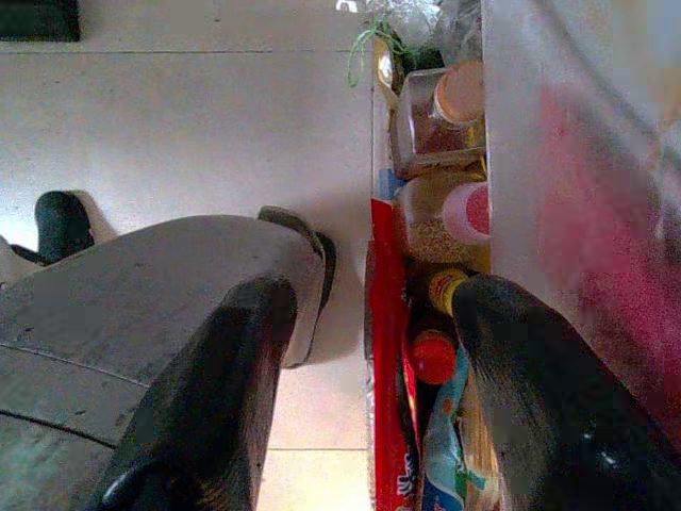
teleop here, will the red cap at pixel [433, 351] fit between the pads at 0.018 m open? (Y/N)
N

